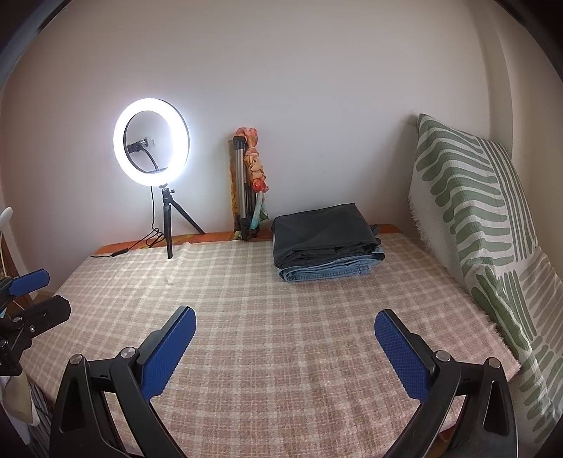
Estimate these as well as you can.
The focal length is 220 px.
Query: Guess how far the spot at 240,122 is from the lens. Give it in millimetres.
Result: 534 mm
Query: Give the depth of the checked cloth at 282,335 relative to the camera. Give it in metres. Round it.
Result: 0.34 m
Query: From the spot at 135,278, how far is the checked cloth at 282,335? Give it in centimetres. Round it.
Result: 41 cm
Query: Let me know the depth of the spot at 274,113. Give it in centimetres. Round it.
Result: 53 cm
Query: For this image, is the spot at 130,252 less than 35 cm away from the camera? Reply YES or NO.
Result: NO
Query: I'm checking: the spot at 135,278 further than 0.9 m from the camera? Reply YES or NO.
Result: NO
